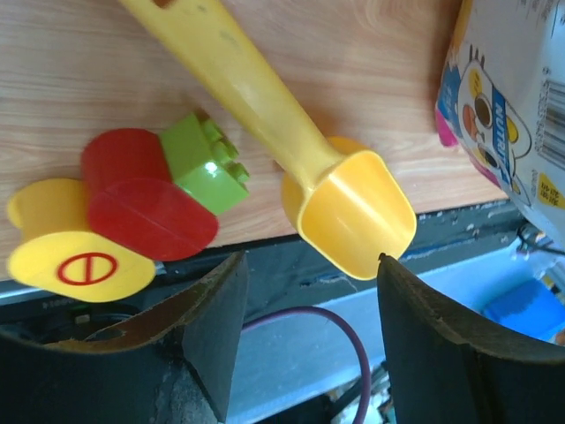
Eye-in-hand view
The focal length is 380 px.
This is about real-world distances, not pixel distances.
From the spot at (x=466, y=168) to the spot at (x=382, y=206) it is 0.13 m.
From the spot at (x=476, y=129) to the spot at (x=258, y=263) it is 0.18 m.
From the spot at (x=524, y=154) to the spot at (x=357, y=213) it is 0.11 m.
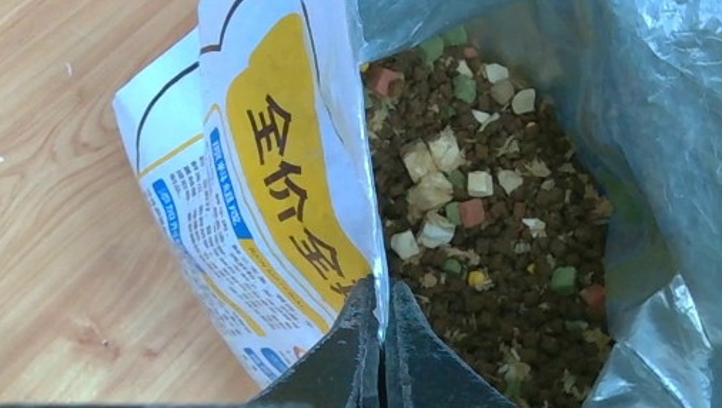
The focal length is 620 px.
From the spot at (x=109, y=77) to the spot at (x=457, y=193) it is 0.22 m.
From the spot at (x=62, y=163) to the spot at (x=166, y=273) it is 0.09 m.
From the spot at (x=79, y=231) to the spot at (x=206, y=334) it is 0.10 m.
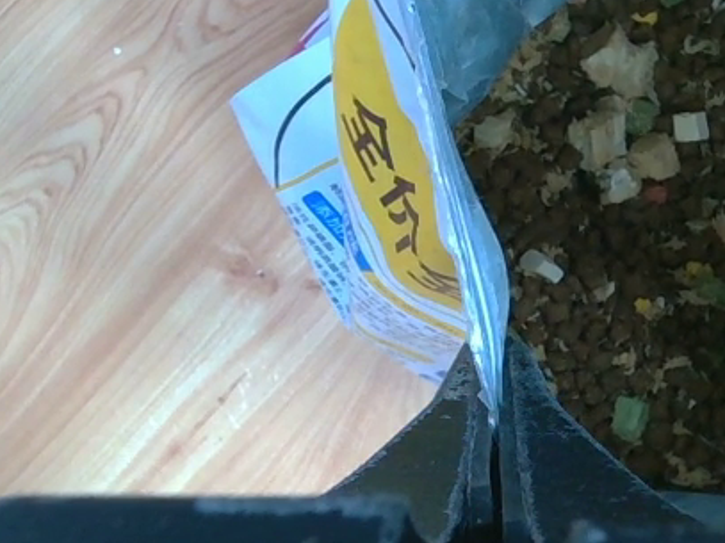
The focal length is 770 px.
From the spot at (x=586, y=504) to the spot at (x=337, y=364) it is 0.33 m.
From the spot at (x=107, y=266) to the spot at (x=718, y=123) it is 0.29 m.
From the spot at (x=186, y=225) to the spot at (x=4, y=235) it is 0.08 m.
